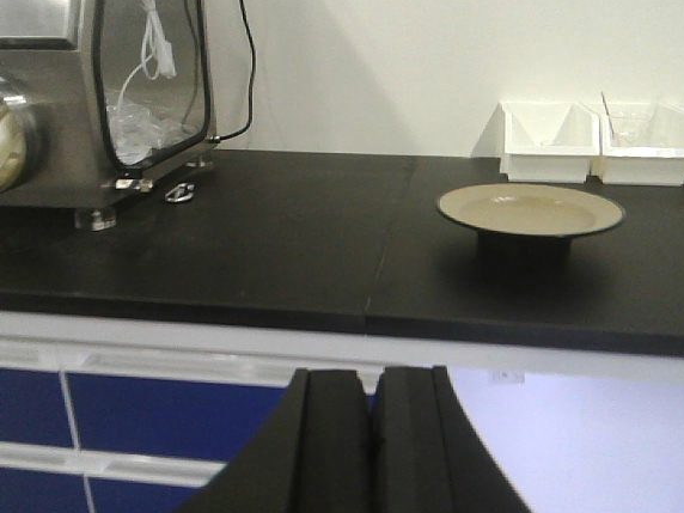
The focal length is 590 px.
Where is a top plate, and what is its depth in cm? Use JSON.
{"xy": [524, 209], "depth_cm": 77.6}
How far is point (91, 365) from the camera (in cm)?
66.9
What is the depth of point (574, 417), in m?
1.01
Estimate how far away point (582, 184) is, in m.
1.02
